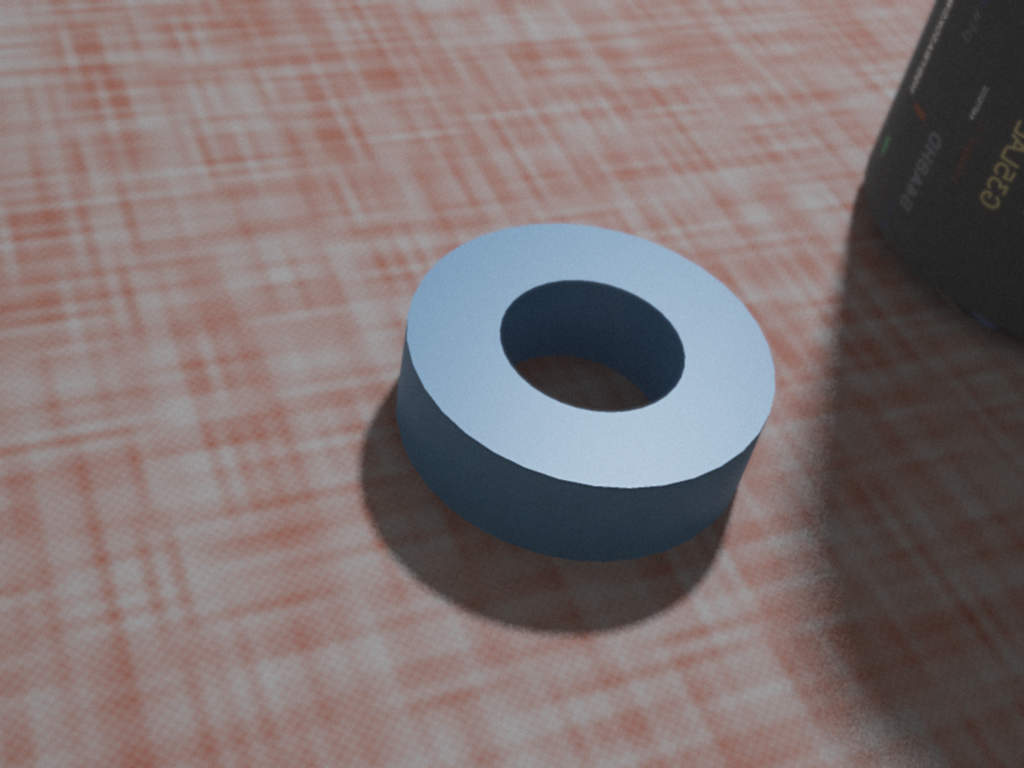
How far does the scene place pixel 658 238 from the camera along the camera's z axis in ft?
0.907

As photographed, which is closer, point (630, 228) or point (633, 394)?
point (633, 394)

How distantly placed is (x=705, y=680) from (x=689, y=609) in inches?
0.51

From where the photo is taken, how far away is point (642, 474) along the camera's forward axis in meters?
0.204

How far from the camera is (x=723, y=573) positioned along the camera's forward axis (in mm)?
217

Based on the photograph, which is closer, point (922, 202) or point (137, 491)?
point (137, 491)

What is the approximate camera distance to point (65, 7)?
0.992 feet

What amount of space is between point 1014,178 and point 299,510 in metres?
0.145

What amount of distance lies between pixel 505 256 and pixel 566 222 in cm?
4.4

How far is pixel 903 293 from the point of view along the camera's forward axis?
27.6cm

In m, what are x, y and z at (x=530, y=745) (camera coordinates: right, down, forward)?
(0.003, 0.052, 0.189)

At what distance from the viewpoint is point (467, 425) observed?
20.5 centimetres

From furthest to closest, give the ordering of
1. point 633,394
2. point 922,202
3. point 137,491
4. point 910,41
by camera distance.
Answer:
point 910,41
point 922,202
point 633,394
point 137,491

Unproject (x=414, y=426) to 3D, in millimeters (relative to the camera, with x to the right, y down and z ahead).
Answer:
(-16, 7, 218)

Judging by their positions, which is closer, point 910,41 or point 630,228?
point 630,228

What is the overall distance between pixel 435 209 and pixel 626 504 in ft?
0.306

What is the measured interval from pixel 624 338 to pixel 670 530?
0.042 meters

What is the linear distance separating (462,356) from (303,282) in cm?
4.9

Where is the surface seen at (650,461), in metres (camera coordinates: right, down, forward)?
(0.022, 0.012, 0.206)

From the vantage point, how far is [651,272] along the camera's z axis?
23.8 cm

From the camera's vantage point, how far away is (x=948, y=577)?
0.734 feet

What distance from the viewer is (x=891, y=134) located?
0.277 m

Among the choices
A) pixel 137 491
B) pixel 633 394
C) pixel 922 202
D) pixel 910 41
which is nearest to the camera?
pixel 137 491
